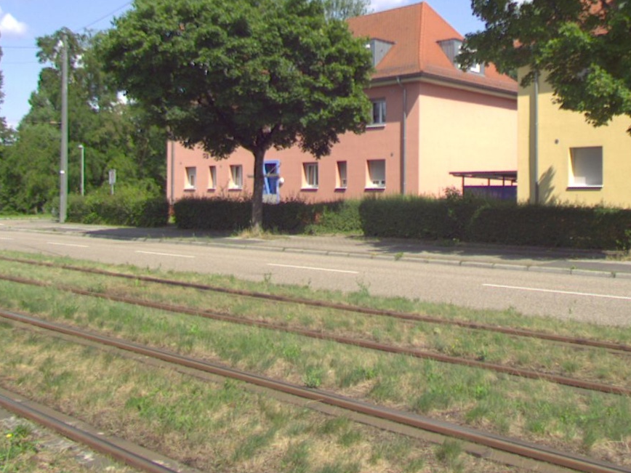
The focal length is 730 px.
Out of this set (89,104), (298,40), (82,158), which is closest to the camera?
(298,40)

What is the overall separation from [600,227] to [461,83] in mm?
15239

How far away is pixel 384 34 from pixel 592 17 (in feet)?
67.9

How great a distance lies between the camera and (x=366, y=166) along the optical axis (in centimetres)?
3443

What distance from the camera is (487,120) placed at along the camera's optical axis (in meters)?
35.9

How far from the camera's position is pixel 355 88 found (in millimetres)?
25528

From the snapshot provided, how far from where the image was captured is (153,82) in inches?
1015

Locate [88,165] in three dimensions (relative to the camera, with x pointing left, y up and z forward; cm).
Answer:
(1968, 609, 6427)

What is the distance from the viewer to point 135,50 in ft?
83.7

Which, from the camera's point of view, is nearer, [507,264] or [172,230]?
[507,264]

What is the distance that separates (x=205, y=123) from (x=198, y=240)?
453 cm

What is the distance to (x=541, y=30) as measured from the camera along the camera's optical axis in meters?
16.9

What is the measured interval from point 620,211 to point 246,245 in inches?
472

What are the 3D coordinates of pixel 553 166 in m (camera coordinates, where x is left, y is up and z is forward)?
(-8.36, 2.38, 24.82)

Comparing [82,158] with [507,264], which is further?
[82,158]

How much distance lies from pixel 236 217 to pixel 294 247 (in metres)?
7.79

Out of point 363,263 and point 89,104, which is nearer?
point 363,263

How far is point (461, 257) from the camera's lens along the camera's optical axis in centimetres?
1964

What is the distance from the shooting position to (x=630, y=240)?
1936 centimetres

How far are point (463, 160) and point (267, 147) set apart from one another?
37.2 feet

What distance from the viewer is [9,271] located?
43.9 ft

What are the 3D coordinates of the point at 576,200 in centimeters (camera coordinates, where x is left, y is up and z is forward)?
(-895, 118, 2429)

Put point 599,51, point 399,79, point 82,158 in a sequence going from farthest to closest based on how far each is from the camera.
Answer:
point 82,158 → point 399,79 → point 599,51
